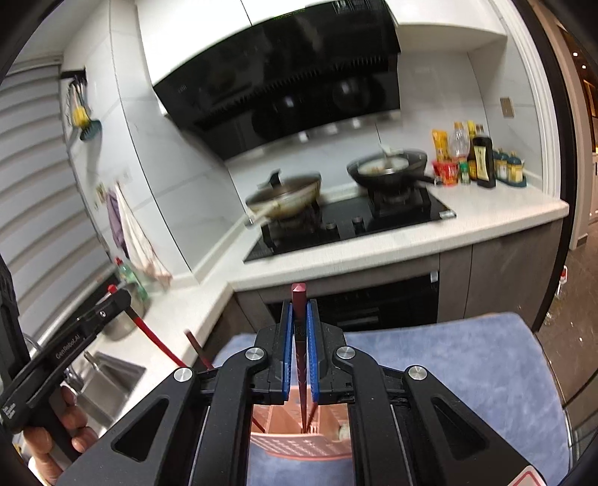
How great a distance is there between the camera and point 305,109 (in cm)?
84.1

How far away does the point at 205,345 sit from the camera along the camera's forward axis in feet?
1.853

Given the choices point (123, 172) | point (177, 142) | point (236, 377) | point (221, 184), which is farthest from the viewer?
point (221, 184)

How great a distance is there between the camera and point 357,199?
1.023 m

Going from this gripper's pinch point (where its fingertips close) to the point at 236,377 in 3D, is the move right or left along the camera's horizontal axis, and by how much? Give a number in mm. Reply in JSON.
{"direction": "left", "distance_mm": 21}

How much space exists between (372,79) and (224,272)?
94.8 cm

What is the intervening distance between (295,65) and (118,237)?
0.889 m

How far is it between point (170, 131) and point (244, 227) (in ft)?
2.052

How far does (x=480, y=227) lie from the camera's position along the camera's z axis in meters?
0.522

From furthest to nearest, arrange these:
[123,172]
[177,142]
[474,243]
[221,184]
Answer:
[221,184]
[177,142]
[123,172]
[474,243]

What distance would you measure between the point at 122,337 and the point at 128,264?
13.11 inches

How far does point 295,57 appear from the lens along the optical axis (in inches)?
22.45

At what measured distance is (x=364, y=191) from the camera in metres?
1.068

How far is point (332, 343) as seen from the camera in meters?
0.087

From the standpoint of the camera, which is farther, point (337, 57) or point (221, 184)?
point (221, 184)

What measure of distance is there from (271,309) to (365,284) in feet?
1.106

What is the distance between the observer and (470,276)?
608 millimetres

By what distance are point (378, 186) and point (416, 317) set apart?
485 mm

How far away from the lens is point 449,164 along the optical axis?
2.630 feet

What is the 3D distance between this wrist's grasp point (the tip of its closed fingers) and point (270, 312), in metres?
0.705

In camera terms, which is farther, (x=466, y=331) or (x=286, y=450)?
(x=466, y=331)

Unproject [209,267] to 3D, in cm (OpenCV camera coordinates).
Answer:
(-35.2, 6.2, 85.2)

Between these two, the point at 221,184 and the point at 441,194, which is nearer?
the point at 441,194

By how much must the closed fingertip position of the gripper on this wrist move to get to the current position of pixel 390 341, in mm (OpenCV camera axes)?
(174, 139, 276)

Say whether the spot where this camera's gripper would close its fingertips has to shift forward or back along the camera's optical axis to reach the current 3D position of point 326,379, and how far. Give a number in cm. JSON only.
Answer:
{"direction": "back", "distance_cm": 6.2}

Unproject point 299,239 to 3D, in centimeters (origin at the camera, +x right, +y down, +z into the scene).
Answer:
(-0.5, -4.4, 84.5)

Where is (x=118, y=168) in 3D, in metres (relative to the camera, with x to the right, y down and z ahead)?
(-0.650, -0.296, 0.598)
